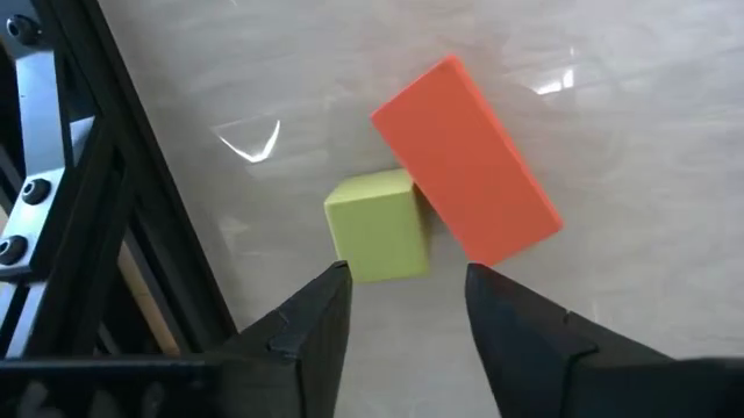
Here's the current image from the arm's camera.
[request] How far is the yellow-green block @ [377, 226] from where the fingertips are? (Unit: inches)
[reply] Approx. 0.8 inches.
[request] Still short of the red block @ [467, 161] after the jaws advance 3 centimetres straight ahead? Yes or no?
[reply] No.
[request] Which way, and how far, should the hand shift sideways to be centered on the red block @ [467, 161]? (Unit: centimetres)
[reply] 1.9 centimetres right.
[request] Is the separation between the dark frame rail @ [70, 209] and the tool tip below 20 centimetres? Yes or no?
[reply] Yes.
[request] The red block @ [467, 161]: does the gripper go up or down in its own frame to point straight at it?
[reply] Up.
